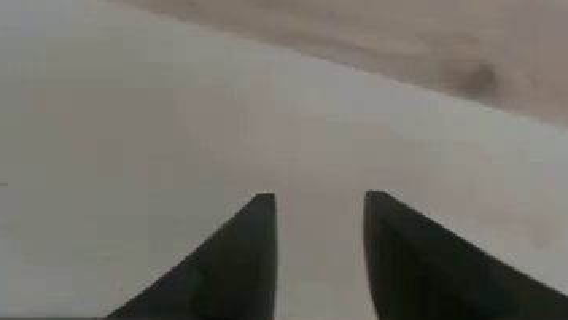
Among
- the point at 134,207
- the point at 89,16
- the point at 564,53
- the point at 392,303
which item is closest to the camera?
the point at 392,303

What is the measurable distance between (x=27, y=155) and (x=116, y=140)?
0.074 feet

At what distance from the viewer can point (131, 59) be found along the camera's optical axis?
0.133m

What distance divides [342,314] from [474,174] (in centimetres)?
6.8

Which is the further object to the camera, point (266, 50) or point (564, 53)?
point (564, 53)

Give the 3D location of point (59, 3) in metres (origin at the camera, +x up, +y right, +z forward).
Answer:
(0.038, -0.055, 0.123)

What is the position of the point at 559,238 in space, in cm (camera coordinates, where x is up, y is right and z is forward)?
(-3.1, 11.0, 20.9)

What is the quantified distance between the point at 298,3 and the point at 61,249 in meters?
0.095

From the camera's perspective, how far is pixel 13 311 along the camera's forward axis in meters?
0.147

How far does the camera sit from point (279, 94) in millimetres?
150

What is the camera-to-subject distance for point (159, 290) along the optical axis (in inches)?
2.58

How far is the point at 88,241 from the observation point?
0.147 metres

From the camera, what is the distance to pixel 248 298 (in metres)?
0.067

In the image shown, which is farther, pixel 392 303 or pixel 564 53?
pixel 564 53

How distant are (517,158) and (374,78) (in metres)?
0.069

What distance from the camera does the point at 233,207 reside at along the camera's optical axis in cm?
15.8

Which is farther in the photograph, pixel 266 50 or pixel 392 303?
pixel 266 50

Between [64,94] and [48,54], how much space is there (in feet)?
0.035

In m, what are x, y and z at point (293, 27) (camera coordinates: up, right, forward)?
(0.038, 0.003, 0.144)

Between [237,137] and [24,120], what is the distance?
5.7 centimetres

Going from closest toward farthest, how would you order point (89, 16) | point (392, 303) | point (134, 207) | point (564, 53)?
1. point (392, 303)
2. point (89, 16)
3. point (134, 207)
4. point (564, 53)

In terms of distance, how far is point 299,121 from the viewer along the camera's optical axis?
6.10 inches

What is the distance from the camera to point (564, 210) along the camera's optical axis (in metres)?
0.205
